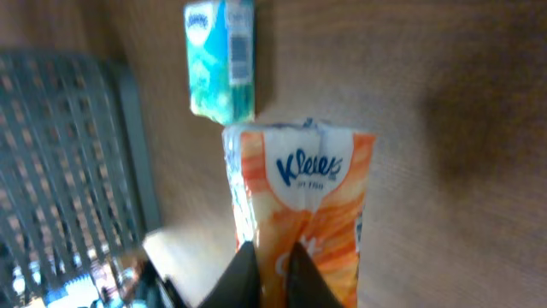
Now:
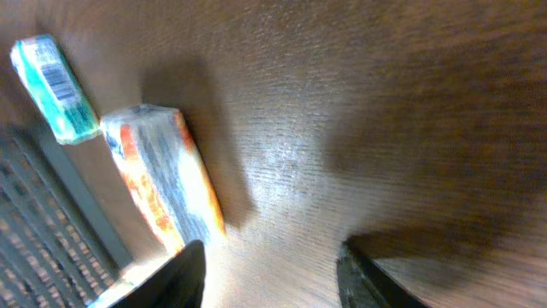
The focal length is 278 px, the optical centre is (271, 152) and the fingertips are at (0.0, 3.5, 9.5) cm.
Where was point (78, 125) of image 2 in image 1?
[238, 107]
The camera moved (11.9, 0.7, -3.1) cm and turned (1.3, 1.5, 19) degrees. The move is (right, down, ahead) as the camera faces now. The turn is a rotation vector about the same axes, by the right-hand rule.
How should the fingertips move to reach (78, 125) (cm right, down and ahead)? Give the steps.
In image 1: (238, 107)
Lens distortion: small
With the camera's turn undone = (238, 107) rotated by (-1.3, -1.5, -19) degrees = (219, 128)
Shift in x = 219 - 78 = 141 px
Pixels from centre = 219 - 271 = -52 px
Depth = (focal length * move right - pixels from centre * move ahead) / shift = (278 * 11.9 - (-52) * (-3.1)) / 141 = (3308.2 - 161.2) / 141 = 3147 / 141 = 22.3 cm
Right of the camera = (x - centre x) * depth / focal length = (78 - 271) * 22.3 / 278 = -15.5 cm
Down from the camera = (y - centre y) * depth / focal length = (125 - 152) * 22.3 / 278 = -2.2 cm
From the fingertips = (right, down, depth) - fingertips = (-15.5, -2.2, 22.3) - (0.0, 3.5, 9.5) = (-15.5, -5.7, 12.8) cm
Would the fingertips close on that exact spot? no
